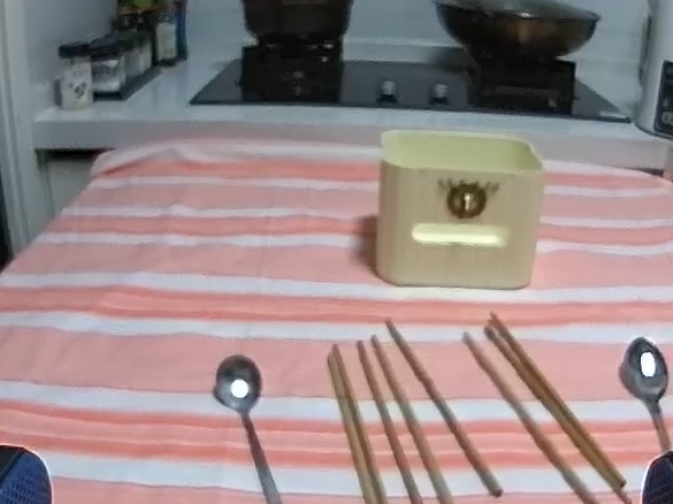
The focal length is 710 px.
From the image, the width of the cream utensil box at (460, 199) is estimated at 0.157 meters.
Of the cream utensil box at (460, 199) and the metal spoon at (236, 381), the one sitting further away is the cream utensil box.
